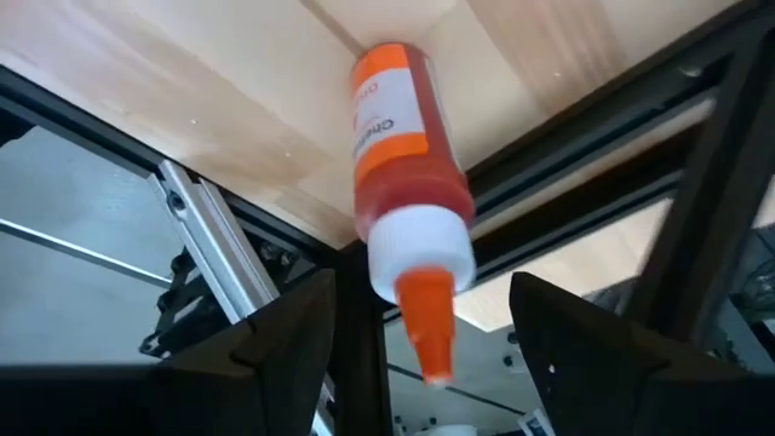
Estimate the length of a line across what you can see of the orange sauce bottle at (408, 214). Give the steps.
Real size ≈ 3.3 cm
Edges: (355, 215), (474, 213)
Size in pixels = √((474 - 355)² + (215 - 213)²) = 119 px
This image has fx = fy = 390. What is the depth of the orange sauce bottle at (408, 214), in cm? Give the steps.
Depth = focal length · real size / size in pixels = 390 · 3.3 / 119 = 10.8 cm
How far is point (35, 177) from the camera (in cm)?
99.1
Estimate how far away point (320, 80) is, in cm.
16.6
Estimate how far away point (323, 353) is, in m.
0.092
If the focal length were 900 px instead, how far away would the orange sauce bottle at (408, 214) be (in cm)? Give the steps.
Depth = focal length · real size / size in pixels = 900 · 3.3 / 119 = 25.0 cm
